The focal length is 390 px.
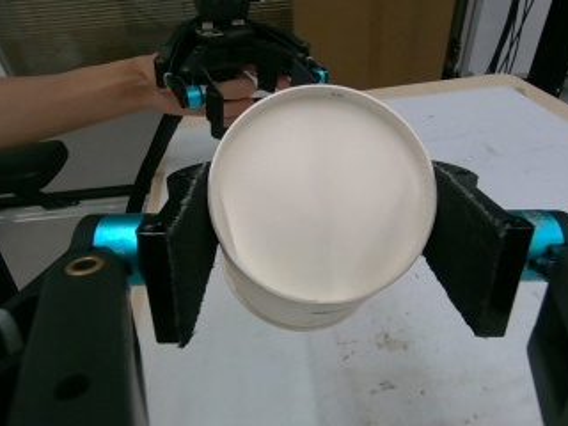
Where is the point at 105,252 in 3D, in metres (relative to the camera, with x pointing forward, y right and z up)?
(0.071, -0.033, -0.007)

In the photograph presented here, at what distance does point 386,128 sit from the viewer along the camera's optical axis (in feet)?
0.331

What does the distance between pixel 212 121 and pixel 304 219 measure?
0.199 m

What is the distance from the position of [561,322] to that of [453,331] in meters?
0.216

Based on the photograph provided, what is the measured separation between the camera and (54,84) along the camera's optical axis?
390mm

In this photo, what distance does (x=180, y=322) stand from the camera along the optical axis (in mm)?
80

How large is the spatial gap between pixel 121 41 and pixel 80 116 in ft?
4.625

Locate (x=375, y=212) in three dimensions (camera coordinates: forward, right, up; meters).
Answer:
(0.097, 0.023, 0.000)

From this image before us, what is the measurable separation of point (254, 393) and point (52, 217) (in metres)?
1.569

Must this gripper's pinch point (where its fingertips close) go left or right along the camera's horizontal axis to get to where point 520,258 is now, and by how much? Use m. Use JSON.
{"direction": "right", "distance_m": 0.036}

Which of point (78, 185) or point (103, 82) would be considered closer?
point (103, 82)

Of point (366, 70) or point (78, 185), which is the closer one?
point (78, 185)

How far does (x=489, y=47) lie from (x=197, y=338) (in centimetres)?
207.0

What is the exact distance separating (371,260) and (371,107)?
0.040 meters

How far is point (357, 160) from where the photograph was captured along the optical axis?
99 millimetres

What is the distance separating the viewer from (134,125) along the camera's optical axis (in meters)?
2.112

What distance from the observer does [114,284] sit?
0.064m

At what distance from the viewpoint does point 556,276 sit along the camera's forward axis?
6.9 centimetres

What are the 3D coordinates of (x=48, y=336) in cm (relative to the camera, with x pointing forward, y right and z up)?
(5.3, -3.3, -1.7)

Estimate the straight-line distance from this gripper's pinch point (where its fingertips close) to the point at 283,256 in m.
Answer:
0.022

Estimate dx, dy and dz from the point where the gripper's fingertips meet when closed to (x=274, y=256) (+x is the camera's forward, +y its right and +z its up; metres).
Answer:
(-0.019, -0.012, -0.004)

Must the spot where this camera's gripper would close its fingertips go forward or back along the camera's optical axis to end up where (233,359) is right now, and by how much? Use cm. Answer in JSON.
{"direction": "forward", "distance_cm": 14.9}

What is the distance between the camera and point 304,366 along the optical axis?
0.254 metres

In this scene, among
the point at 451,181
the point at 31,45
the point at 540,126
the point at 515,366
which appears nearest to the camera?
the point at 451,181

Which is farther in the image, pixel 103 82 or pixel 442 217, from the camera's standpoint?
pixel 103 82

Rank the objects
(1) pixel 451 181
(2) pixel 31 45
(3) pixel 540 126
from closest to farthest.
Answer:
(1) pixel 451 181 → (3) pixel 540 126 → (2) pixel 31 45

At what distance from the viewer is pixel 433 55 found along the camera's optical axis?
6.053 ft
